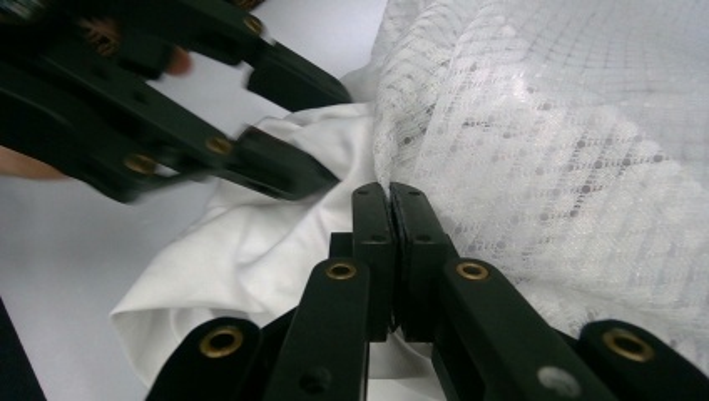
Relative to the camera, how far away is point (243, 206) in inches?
5.34

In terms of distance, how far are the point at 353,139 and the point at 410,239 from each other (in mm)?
57

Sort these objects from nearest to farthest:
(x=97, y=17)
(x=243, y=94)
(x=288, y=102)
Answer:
(x=97, y=17) < (x=288, y=102) < (x=243, y=94)

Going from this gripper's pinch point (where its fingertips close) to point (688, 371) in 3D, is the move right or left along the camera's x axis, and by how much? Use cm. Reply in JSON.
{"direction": "right", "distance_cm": 3.8}

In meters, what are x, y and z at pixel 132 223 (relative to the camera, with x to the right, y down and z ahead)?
(-0.129, 0.013, 0.211)

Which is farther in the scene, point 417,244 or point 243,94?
point 243,94

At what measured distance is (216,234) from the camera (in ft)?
0.417

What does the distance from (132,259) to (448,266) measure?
193 millimetres

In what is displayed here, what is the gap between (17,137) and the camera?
9.0 cm

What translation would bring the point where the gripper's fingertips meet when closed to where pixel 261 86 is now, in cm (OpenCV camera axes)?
(-4.6, -5.3, 3.4)

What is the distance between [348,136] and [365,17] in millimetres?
169

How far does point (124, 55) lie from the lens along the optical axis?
0.404 ft

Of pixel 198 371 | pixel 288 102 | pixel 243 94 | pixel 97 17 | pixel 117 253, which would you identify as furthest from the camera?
pixel 243 94

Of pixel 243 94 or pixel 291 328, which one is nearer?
pixel 291 328

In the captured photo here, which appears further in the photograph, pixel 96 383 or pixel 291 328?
pixel 96 383

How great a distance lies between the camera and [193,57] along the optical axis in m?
0.262

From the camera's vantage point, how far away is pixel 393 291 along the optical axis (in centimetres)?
8.3

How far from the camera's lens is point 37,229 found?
21.7 centimetres

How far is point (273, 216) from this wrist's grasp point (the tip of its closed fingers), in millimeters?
45

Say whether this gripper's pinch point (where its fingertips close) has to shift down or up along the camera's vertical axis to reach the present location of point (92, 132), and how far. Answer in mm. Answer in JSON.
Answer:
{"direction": "up", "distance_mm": 24}

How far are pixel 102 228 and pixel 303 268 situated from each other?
16.5 cm

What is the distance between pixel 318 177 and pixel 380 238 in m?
0.041

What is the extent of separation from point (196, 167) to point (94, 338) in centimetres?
14.2

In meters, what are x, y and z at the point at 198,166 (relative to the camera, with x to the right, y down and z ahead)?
(-0.047, -0.010, 0.109)

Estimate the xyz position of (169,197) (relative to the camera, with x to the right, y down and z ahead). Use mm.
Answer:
(-109, -1, 215)

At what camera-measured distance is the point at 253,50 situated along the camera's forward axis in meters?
0.137

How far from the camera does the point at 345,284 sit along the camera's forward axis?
66 mm
